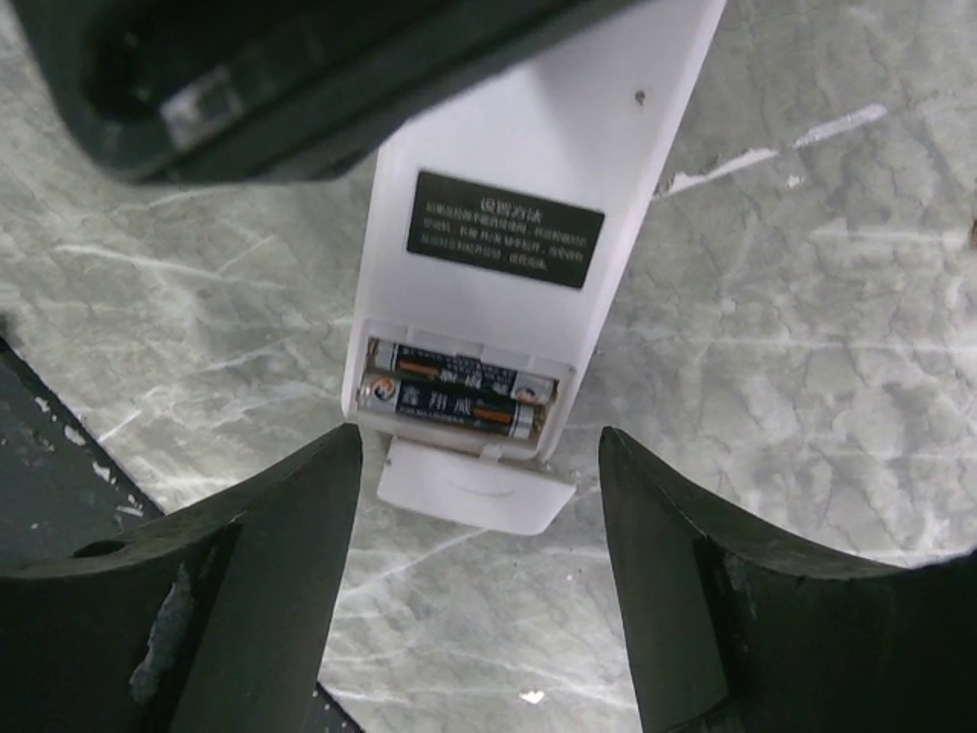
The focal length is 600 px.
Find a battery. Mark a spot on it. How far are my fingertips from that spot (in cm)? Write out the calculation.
Where the fingertips would meet: at (477, 438), depth ≈ 14.9 cm
Battery: at (469, 373), depth ≈ 14.0 cm
Ahead = object depth - fingertip depth = 14.0 - 14.9 = -0.9 cm
Right of the fingertips ≈ -0.2 cm
Down from the fingertips ≈ -1.6 cm
Total distance = √(ahead² + right² + down²) = √((-0.9)² + (-0.2)² + (-1.6)²) = 1.8 cm
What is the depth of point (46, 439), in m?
0.17
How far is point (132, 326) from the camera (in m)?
0.15
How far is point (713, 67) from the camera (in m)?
0.12
